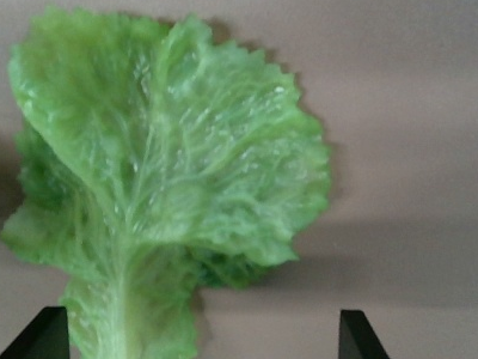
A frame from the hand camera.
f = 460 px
### Alignment to the lettuce, two components please: lateral and vertical. I need it in millimetres.
left: 14; up: 40

### How far away does the lettuce sit from the point where this was shot (millimetres)? Leave out the unit.
159

